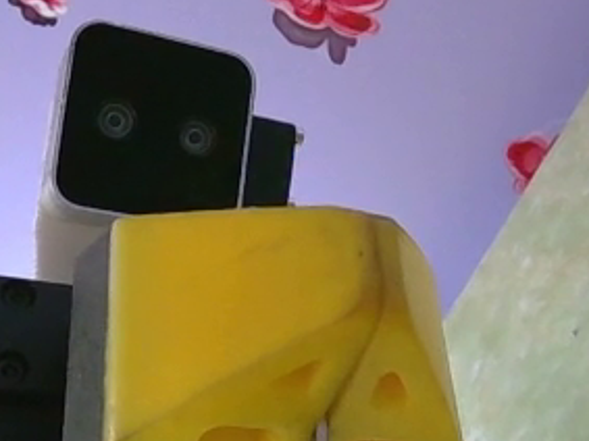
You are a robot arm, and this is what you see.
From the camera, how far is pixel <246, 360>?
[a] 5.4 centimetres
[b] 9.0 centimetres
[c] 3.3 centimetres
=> [b]
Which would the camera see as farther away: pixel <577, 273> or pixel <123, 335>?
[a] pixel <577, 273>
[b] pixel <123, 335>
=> [a]
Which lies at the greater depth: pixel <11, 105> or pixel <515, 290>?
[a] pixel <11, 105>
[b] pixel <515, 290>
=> [a]
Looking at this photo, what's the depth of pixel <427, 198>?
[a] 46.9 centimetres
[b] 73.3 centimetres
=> [b]
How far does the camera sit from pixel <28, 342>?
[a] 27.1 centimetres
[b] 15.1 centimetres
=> [b]
